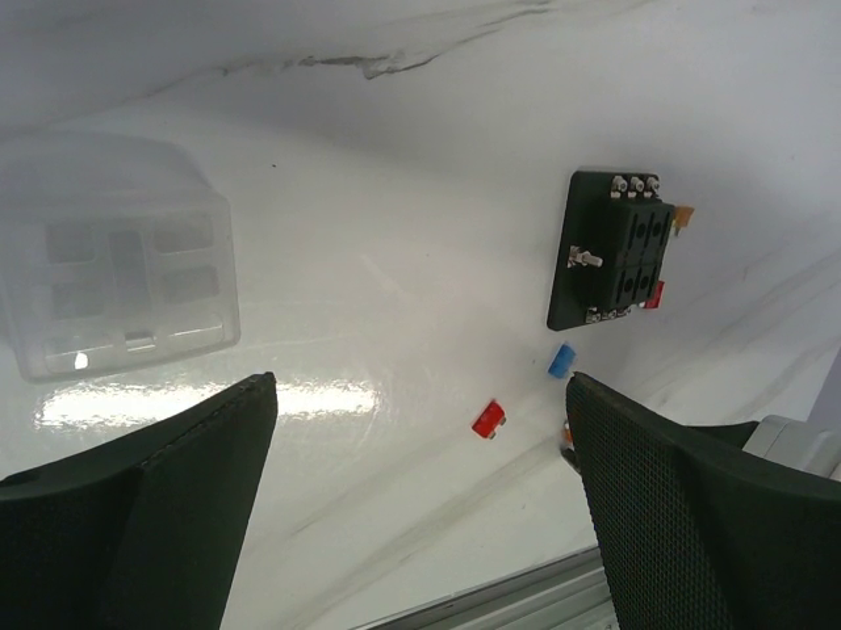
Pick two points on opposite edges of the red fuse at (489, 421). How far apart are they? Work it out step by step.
True size ~ 1.9 cm
Edges: (479, 435), (501, 407)
Size in the image = sqrt((501 - 479)**2 + (435 - 407)**2) = 36 px
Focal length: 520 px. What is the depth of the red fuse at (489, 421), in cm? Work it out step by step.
Depth = focal length * true size / size in the image = 520 * 1.9 / 36 = 27.4 cm
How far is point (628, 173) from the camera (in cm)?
27.8
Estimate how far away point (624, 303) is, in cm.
28.5
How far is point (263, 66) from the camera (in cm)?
16.1
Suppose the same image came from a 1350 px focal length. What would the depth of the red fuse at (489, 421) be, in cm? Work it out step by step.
Depth = focal length * true size / size in the image = 1350 * 1.9 / 36 = 71.2 cm
